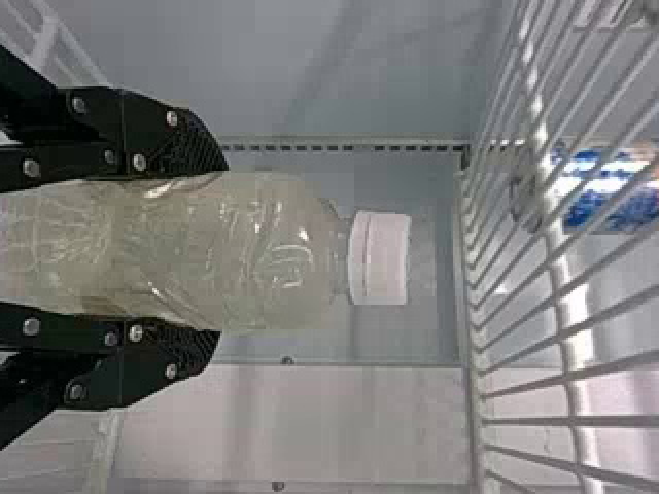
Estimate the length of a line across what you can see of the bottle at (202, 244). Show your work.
Actual span: about 5.0 cm
Edge pixels: (202, 175), (202, 328)
Span in the image = 328 - 175 = 153 px
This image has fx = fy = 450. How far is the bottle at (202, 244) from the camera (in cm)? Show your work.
Distance = focal length * actual span / span in the image = 450 * 5.0 / 153 = 14.7 cm
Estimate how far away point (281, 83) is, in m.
0.332
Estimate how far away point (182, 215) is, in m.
0.136
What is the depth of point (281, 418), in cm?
34.2
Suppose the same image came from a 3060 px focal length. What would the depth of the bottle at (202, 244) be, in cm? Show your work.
Distance = focal length * actual span / span in the image = 3060 * 5.0 / 153 = 100.0 cm
